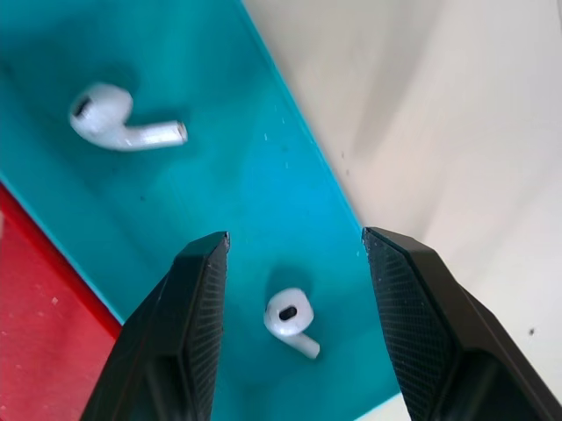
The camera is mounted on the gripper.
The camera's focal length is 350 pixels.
How far away from the viewer does the surface at column 97, row 134 sit? Round it. Don't use digits.
=> five inches
So how far away from us is the surface at column 341, row 99 in this picture? Round it. Don't use digits.
=> six inches
Does the gap between the lens and the surface at column 208, row 217 exceed 5 inches?
=> yes
Please report the distance between the lens and the surface at column 115, row 164. Round it. Don't use digits.
=> six inches
What's the straight distance from the surface at column 307, row 25 over to the surface at column 208, row 217? Round it. Don't use digits.
=> four inches
